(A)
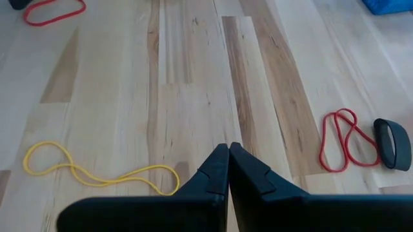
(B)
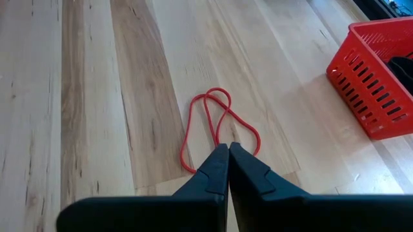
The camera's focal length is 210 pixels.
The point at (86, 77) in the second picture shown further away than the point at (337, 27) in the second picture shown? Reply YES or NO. NO.
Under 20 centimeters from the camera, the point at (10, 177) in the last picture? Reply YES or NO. YES.
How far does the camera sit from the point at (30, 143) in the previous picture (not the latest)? Maybe 20.3 centimeters.
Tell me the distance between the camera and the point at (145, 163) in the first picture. It's 20.3 centimeters away.
